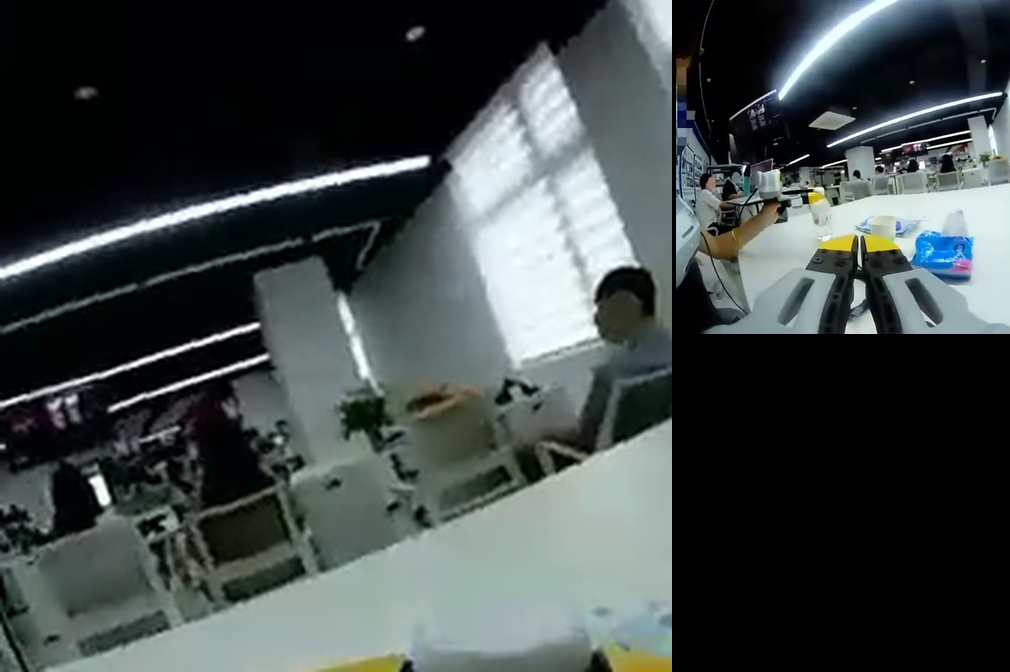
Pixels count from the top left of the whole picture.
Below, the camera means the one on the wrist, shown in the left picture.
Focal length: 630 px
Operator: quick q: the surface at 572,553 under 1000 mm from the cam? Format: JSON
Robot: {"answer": true}
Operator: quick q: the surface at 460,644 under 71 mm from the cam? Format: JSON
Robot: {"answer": false}
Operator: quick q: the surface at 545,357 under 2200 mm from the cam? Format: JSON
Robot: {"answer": false}
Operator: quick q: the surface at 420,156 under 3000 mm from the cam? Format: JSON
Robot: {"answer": false}
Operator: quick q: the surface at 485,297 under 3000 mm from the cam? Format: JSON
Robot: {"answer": false}
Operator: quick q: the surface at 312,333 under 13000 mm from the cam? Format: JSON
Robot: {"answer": true}
